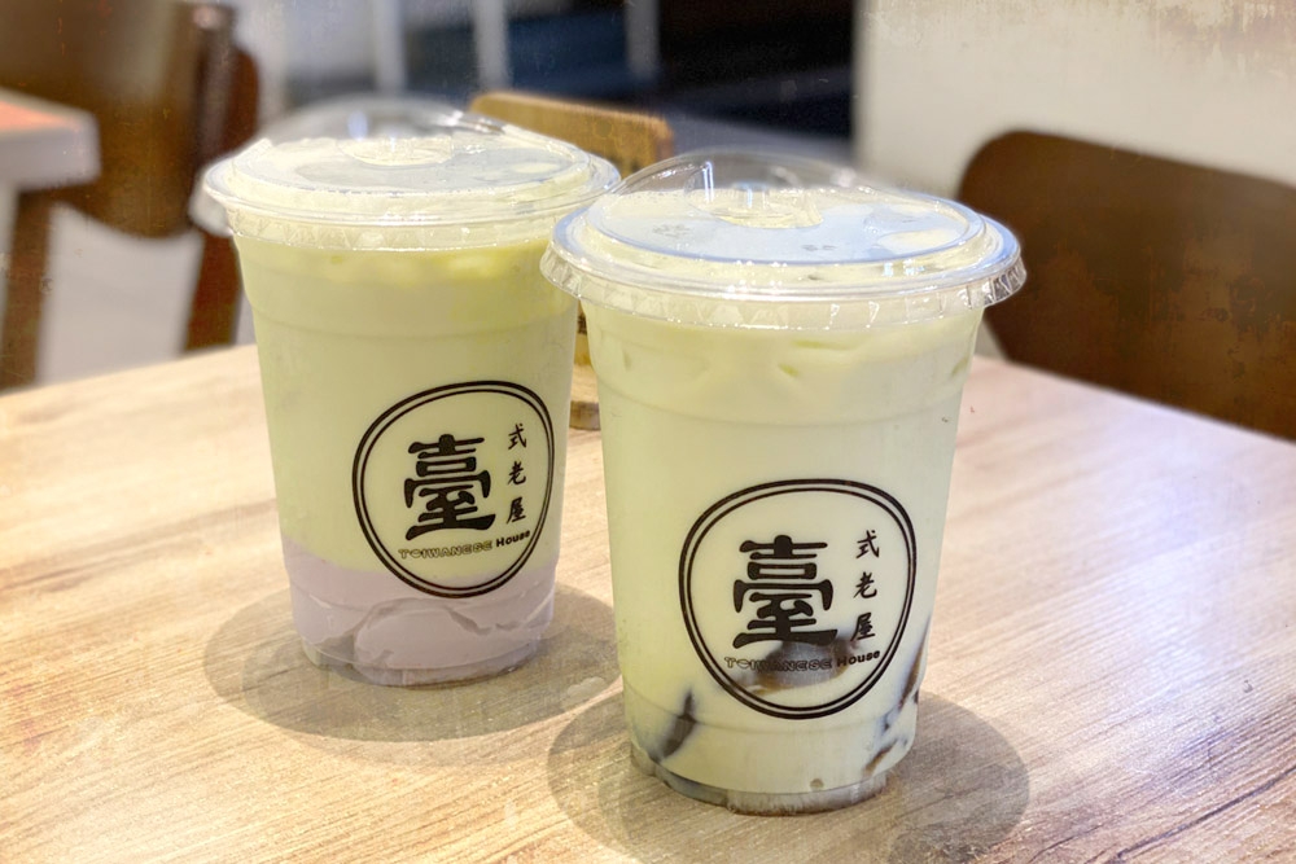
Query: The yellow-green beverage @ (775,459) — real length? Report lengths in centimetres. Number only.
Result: 13.9
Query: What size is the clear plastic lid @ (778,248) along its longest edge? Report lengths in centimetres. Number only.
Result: 9.9
